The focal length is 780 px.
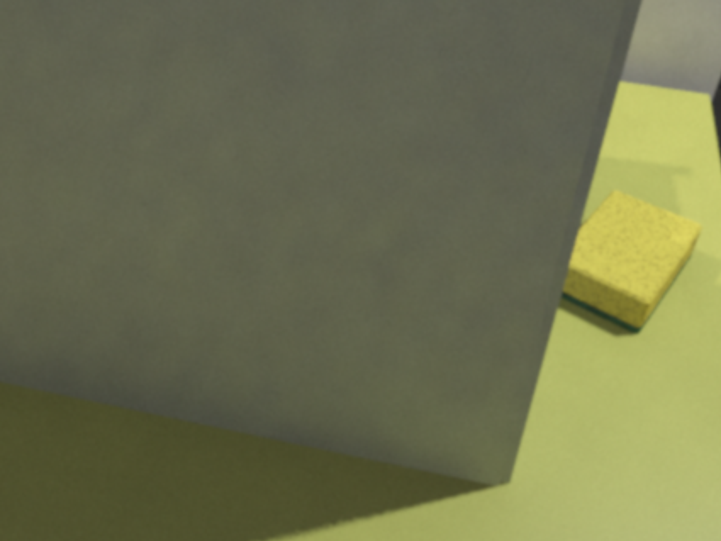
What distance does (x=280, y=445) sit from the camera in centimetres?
49.3

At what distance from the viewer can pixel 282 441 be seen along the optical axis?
49.5 centimetres

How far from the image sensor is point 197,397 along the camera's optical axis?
1.585ft

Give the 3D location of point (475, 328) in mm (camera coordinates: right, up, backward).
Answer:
(57, -28, -399)

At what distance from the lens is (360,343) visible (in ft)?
1.386

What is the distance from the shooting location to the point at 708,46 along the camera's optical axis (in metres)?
0.833

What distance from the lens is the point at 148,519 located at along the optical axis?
45.2cm

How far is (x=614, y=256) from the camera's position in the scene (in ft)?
1.924

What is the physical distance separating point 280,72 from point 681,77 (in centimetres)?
67.5

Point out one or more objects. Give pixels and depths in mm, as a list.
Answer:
- sponge (628, 260): 584 mm

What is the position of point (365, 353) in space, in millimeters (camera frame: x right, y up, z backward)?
(2, -44, -427)

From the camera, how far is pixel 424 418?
0.453 metres
